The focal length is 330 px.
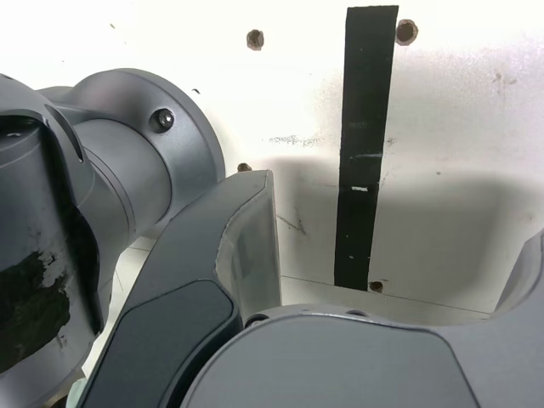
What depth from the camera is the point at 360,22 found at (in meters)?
0.14

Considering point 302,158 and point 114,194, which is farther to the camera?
point 302,158

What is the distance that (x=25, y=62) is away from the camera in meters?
0.19

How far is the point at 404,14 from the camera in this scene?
0.423 feet

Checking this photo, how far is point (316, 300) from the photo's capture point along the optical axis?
21.7 centimetres

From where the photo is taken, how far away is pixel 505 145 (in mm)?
140

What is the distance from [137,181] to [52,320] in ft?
0.22

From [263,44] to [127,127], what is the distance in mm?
77

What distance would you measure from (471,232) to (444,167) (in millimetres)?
38

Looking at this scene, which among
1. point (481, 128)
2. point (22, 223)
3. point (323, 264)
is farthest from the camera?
point (323, 264)

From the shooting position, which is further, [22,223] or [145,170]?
[145,170]

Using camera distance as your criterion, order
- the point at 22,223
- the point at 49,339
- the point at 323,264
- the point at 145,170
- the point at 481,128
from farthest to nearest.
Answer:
the point at 323,264
the point at 145,170
the point at 481,128
the point at 49,339
the point at 22,223

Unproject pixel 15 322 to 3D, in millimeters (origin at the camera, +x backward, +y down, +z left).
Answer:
(-104, 37, 80)

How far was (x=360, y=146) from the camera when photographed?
0.16m

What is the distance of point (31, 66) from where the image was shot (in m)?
0.20

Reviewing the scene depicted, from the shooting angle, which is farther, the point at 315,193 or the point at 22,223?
the point at 315,193

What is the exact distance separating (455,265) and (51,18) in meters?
0.25

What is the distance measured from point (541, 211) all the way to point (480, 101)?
6.0 centimetres

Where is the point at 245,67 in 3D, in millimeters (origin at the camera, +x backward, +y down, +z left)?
(-158, -65, 12)

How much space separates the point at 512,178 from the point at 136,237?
178mm

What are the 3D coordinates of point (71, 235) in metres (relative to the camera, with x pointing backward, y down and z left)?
(-0.120, 0.011, 0.072)

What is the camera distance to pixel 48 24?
7.00 inches

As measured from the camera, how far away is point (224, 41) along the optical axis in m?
0.15
